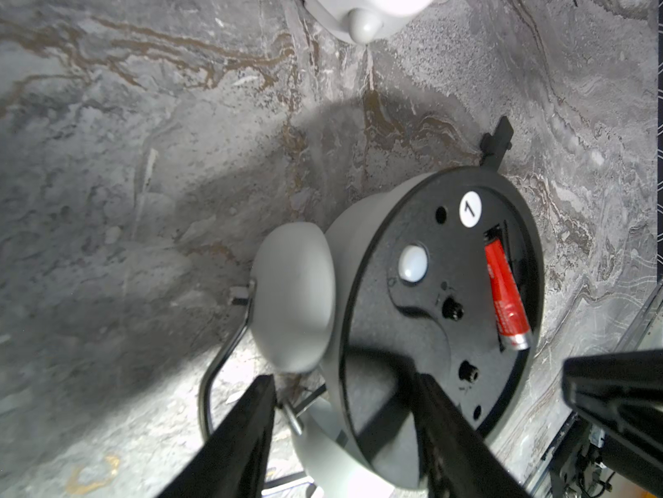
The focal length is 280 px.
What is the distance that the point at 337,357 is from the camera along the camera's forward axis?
0.278ft

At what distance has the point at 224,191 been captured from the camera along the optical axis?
10.3 centimetres

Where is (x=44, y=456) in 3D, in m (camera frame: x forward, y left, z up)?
(0.091, 0.086, -0.058)

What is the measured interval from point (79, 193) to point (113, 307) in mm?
34

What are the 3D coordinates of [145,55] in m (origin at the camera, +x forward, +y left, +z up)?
(0.087, 0.058, 0.057)

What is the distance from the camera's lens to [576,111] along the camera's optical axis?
0.222 m

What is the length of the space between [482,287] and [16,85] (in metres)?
0.159

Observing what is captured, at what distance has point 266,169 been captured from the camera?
0.109 m

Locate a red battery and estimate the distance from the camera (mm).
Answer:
(506, 297), 113 mm

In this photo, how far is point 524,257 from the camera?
0.410 ft

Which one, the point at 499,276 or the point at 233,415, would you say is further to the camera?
the point at 499,276

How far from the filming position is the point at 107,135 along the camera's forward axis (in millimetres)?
86

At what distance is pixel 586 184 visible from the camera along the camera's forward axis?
0.244 metres

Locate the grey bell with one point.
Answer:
(293, 297)

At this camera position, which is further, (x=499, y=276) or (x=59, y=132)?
(x=499, y=276)

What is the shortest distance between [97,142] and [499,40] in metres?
0.215

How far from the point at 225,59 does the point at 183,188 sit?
0.148ft

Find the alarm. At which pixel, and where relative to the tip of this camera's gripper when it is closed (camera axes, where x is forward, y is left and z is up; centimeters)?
(405, 318), offset (-0.4, -2.0, 2.5)

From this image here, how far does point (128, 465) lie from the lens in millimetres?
101

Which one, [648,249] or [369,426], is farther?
[648,249]
